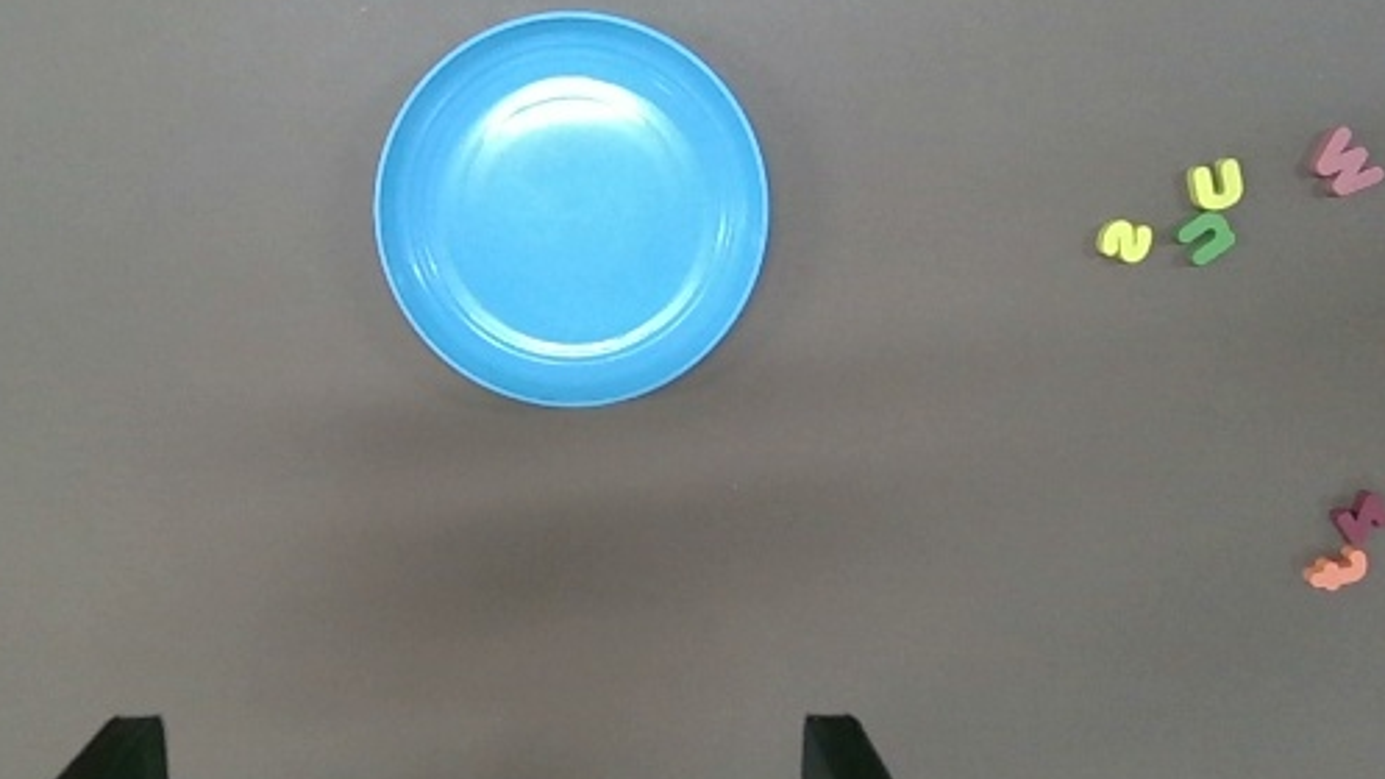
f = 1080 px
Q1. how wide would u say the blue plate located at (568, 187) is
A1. 20 centimeters

